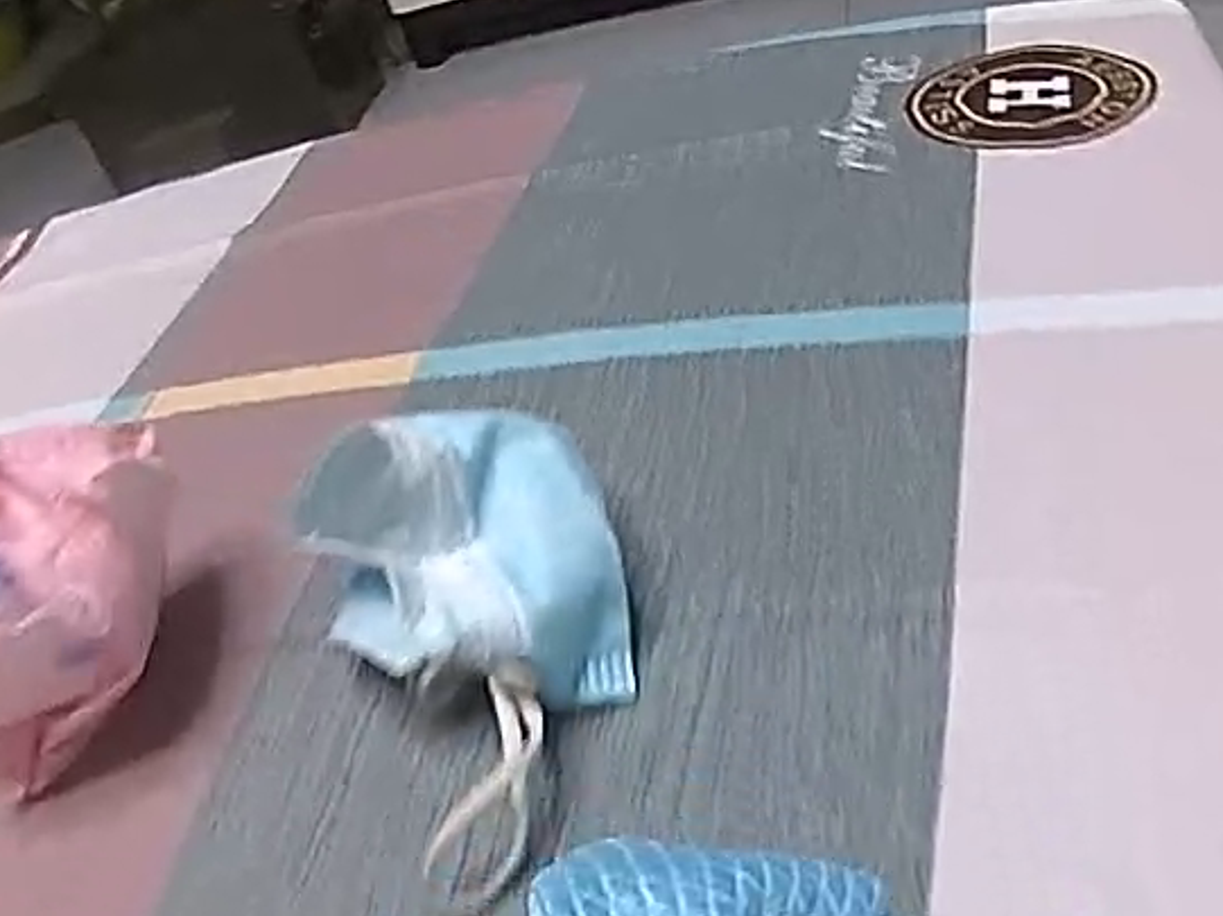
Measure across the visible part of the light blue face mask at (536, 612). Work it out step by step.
True size: about 4.9 cm
Edges: (394, 677), (623, 574)
Size in the image = sqrt((623 - 394)^2 + (677 - 574)^2) = 251 px
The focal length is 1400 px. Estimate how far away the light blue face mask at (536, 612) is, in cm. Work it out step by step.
Distance from the camera = focal length * true size / size in the image = 1400 * 4.9 / 251 = 27.3 cm
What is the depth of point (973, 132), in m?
0.406
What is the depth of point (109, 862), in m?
0.282
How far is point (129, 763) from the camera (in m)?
0.302
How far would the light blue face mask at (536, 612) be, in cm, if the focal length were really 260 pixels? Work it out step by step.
Distance from the camera = focal length * true size / size in the image = 260 * 4.9 / 251 = 5.1 cm
